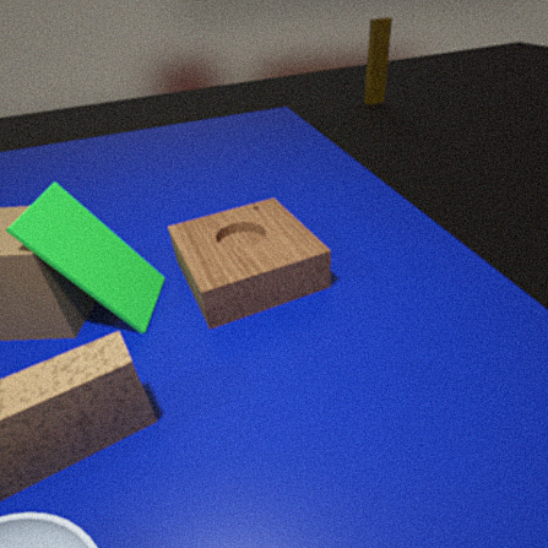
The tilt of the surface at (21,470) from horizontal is 90 degrees.
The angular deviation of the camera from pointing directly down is 54 degrees.
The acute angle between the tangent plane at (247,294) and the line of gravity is 0 degrees.
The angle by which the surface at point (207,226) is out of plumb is 90 degrees.
